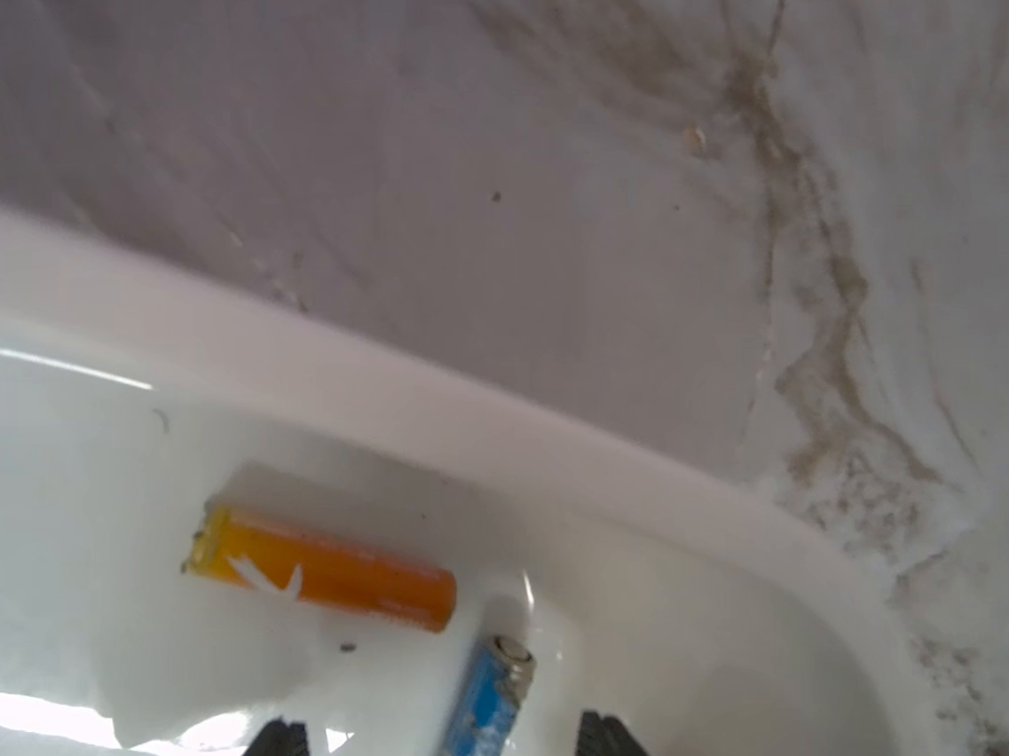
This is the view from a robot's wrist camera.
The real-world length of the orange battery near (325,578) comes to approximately 4.5 centimetres.
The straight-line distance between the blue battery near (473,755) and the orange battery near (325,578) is 4.6 centimetres.
